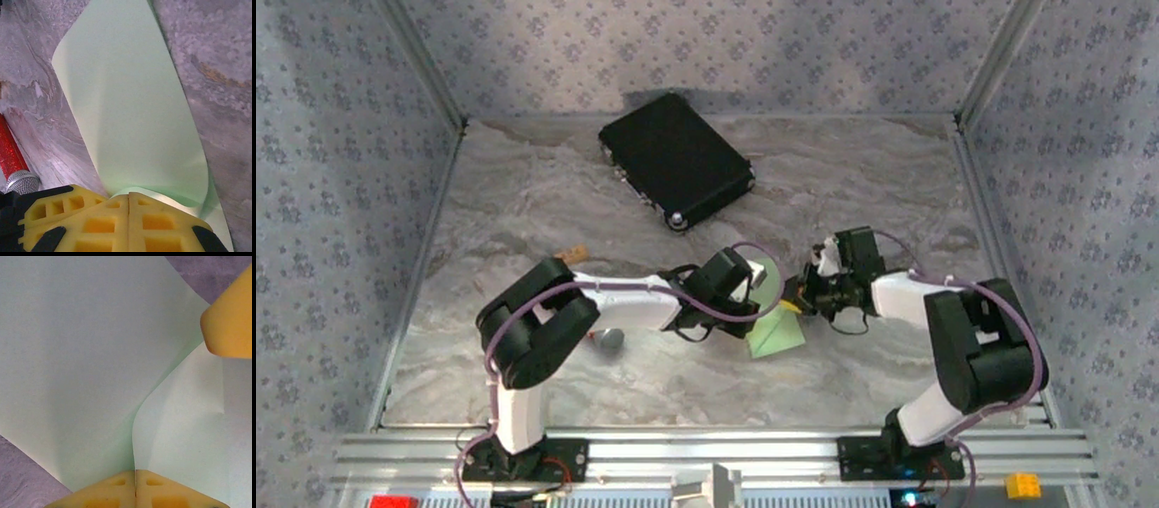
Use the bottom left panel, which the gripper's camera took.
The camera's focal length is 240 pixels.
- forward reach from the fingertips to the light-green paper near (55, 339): 1.9 cm.
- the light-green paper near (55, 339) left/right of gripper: Left.
